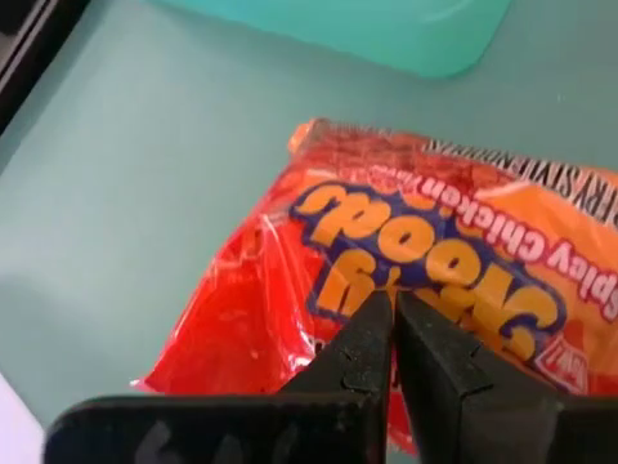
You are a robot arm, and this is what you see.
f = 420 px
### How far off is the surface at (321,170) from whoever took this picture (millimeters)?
About 127 mm.

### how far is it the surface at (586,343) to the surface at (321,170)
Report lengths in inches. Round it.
About 3 in apart.

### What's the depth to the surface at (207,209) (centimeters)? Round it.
I'd say 22 cm.

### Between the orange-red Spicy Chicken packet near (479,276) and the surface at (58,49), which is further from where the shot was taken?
Probably the surface at (58,49).

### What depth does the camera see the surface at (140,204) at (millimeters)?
Maybe 243 mm.

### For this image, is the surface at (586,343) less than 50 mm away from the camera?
no

